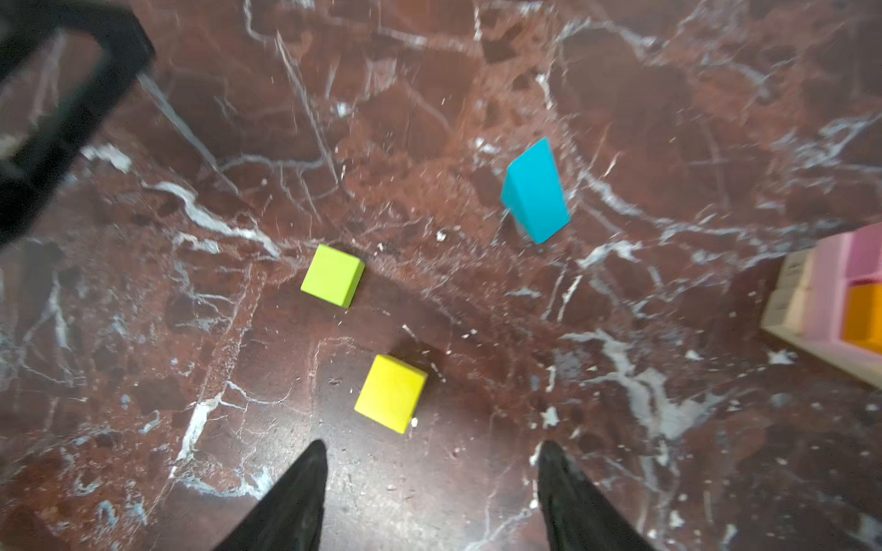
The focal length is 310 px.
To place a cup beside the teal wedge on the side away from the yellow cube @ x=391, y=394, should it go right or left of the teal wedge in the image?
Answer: Right
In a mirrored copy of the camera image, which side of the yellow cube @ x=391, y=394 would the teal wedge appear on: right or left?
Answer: Left
